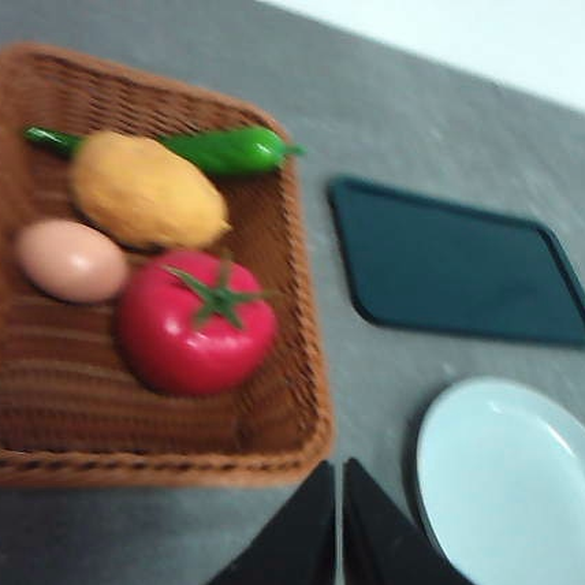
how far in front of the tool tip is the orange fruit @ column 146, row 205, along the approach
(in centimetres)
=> About 26.1 cm
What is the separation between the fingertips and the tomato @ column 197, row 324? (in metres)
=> About 0.204 m
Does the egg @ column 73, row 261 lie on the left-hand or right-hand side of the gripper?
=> Left
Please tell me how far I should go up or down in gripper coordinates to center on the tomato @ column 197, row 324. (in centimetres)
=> Down 3.6 cm
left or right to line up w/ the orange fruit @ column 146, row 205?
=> Left
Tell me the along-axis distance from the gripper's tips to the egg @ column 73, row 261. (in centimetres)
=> About 22.4 cm
